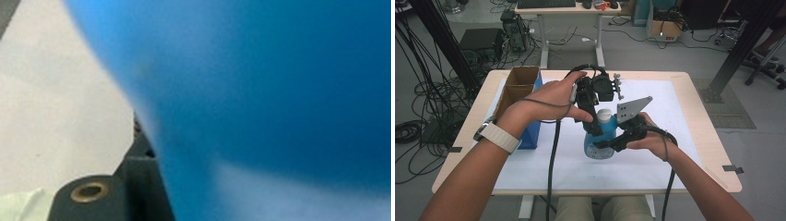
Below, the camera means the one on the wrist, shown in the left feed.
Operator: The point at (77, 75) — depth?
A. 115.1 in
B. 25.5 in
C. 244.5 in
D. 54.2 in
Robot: D.
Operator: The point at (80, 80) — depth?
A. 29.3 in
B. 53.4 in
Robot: B.
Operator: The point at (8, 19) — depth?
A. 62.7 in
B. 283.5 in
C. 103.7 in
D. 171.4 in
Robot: A.
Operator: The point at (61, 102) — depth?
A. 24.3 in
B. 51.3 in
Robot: B.
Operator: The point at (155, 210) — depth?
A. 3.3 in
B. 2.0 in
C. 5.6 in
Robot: A.
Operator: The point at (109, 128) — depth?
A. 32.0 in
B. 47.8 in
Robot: B.
